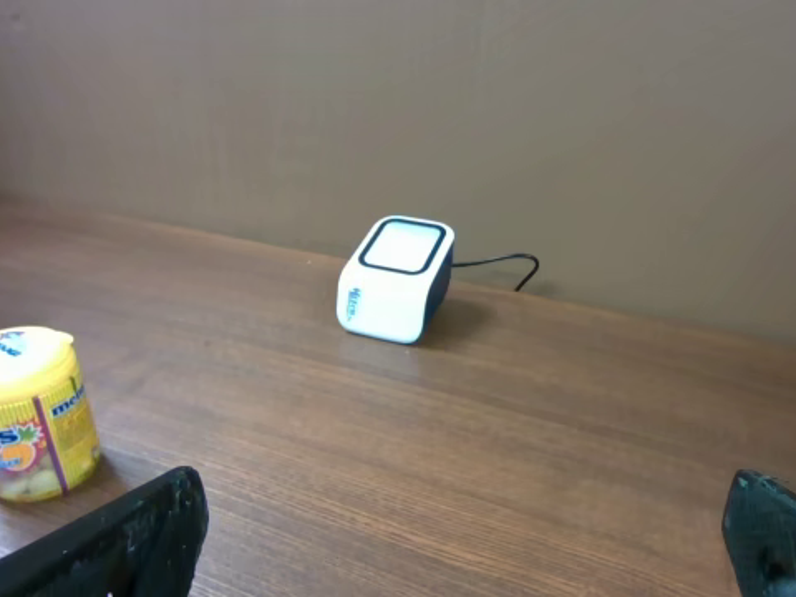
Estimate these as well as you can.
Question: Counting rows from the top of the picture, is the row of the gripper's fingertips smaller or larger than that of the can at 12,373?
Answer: Larger.

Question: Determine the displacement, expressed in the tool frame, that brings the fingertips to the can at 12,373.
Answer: Left: 248mm, down: 87mm and forward: 172mm.

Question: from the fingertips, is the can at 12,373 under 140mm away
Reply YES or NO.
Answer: NO.

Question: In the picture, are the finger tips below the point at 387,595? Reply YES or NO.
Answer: NO.

